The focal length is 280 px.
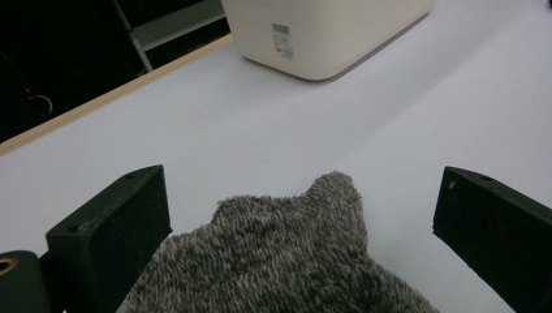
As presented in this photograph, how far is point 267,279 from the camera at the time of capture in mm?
131

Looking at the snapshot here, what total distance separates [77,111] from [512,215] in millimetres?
467

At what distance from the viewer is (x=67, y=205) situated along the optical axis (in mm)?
252

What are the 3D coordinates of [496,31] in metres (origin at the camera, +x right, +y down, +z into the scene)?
(0.246, -0.139, 0.312)

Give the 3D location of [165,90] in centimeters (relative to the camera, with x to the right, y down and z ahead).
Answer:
(-14.6, -8.7, 37.3)

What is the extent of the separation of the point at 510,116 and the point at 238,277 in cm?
23.7

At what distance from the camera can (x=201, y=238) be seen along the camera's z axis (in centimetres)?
15.5

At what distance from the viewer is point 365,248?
0.132 meters

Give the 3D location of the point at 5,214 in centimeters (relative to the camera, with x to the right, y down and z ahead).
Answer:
(-25.1, 5.4, 26.1)

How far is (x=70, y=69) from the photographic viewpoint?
4.515ft

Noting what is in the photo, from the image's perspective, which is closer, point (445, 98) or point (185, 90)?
point (445, 98)

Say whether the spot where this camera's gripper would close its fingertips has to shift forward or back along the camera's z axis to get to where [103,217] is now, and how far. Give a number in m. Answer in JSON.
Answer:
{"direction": "back", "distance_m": 0.050}

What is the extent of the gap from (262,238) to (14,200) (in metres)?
0.272

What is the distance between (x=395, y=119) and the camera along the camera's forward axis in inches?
9.63

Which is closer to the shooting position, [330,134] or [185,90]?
[330,134]

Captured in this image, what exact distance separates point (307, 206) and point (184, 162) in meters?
0.137

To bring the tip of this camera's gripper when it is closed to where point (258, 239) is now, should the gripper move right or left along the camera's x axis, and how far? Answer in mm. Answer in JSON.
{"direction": "left", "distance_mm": 20}

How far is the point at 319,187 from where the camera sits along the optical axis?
17.6 centimetres

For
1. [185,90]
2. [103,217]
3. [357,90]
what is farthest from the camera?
[185,90]

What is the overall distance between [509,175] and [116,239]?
226mm

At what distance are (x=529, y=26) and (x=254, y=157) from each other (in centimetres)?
33.2

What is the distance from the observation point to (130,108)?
35.8 cm

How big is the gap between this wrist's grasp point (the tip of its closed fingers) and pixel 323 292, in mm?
53

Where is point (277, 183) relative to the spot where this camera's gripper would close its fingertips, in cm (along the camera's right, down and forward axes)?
(-0.8, 1.3, 10.7)

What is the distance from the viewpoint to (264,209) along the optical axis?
17.7cm

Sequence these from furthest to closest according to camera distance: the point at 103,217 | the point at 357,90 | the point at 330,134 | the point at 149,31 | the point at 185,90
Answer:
the point at 149,31
the point at 185,90
the point at 357,90
the point at 330,134
the point at 103,217

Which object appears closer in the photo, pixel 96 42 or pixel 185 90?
pixel 185 90
